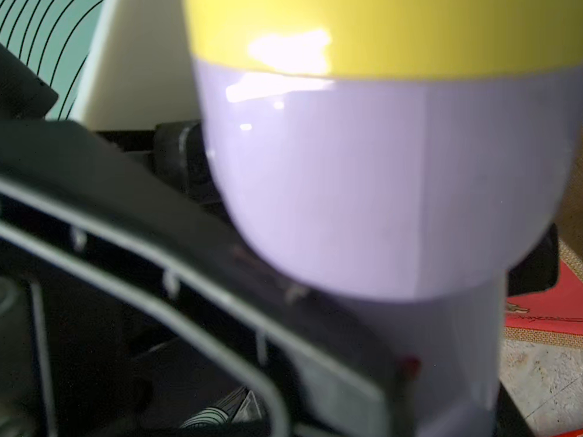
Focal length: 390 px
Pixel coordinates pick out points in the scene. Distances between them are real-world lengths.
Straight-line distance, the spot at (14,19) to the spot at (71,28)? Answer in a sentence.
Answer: The distance from the spot at (14,19) to the spot at (71,28) is 2.5 inches.
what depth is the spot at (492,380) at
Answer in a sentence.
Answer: From where the picture was taken, the spot at (492,380) is about 2.6 inches away.
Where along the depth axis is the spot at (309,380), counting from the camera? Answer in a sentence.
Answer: The depth of the spot at (309,380) is 2.1 inches.
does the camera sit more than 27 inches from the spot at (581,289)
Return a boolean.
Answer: False
